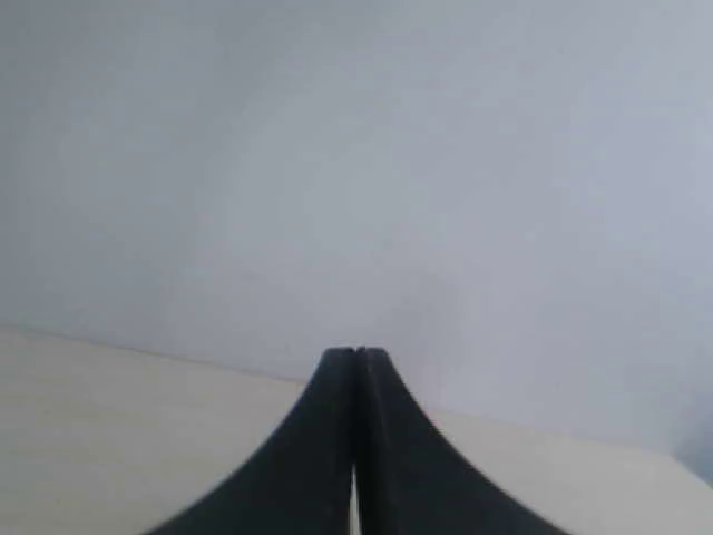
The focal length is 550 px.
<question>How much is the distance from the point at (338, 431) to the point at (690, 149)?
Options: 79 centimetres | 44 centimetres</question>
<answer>79 centimetres</answer>
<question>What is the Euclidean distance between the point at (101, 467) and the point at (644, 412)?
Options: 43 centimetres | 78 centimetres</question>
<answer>78 centimetres</answer>
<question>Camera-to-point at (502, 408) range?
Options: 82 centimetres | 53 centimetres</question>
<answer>82 centimetres</answer>
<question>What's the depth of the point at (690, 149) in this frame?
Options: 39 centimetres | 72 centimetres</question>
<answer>72 centimetres</answer>
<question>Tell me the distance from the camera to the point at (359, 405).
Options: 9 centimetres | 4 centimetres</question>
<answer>9 centimetres</answer>
